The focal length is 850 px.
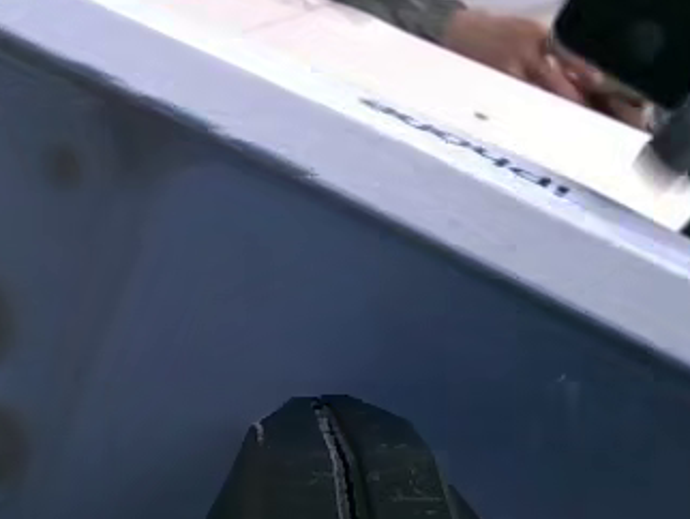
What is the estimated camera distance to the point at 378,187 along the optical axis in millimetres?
108

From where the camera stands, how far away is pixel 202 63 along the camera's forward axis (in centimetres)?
11.2

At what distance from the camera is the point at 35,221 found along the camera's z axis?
0.12 metres

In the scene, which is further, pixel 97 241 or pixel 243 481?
pixel 97 241

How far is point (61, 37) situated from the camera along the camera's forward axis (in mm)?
118

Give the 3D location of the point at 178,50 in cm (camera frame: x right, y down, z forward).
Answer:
(-2.2, -2.8, 11.3)

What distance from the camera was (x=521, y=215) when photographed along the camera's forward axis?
0.10 metres

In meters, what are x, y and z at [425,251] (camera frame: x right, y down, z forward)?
(0.010, -0.001, 0.108)

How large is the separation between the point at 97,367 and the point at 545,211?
0.07 metres

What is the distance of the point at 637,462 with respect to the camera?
105mm

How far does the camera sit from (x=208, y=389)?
0.383ft

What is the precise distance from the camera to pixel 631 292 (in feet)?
0.34

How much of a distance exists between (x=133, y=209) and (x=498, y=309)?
5.2cm

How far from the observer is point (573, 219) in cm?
10.3

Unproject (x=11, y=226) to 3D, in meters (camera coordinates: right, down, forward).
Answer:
(-0.050, -0.005, 0.123)

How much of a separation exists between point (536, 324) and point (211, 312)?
0.04 m

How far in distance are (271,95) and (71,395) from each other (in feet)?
0.17

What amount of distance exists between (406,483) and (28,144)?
0.258 ft

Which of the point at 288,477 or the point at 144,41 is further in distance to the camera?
the point at 144,41
